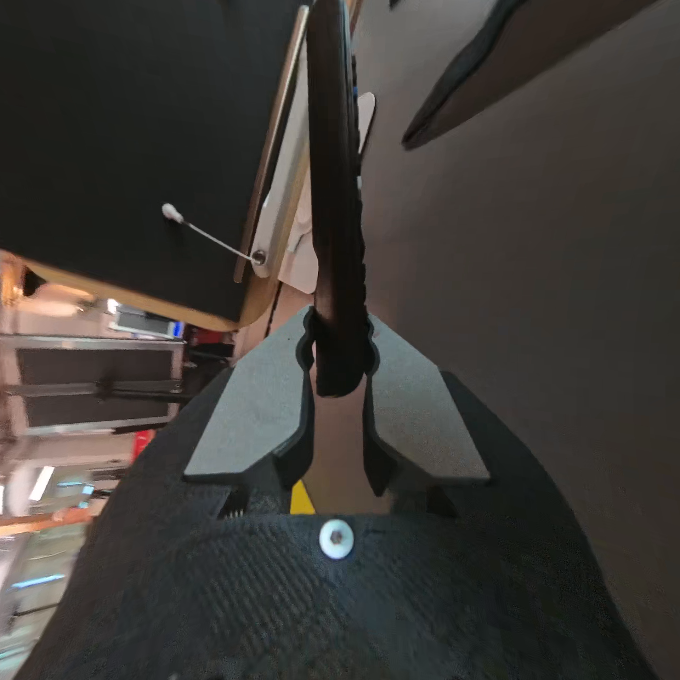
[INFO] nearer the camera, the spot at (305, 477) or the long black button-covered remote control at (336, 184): long black button-covered remote control at (336, 184)
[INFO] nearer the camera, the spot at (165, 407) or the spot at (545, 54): spot at (545, 54)
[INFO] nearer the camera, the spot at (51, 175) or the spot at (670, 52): spot at (670, 52)
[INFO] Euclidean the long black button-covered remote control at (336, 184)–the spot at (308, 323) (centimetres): 5.7
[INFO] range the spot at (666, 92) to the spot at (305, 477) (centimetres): 35.5
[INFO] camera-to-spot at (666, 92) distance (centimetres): 11.8
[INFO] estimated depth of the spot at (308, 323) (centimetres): 11.9
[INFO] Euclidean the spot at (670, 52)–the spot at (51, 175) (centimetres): 40.5
